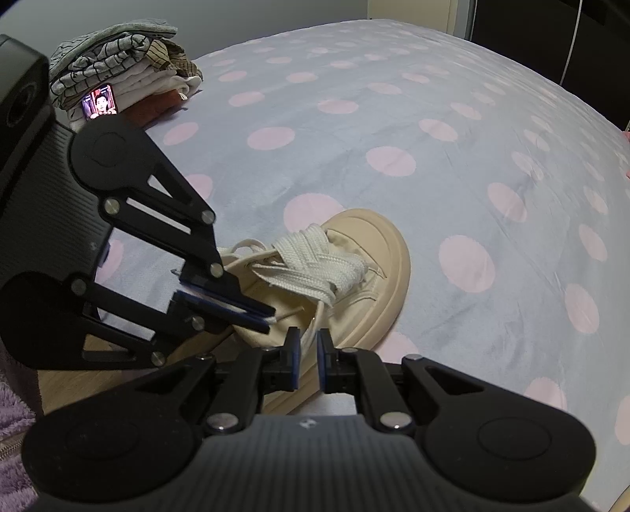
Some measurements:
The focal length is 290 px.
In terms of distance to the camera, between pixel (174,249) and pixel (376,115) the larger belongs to pixel (376,115).
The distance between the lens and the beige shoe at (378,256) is 240 millimetres.
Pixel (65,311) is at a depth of 96 millimetres.
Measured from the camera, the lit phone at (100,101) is 415 millimetres away.
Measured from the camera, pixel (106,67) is 359 millimetres away.
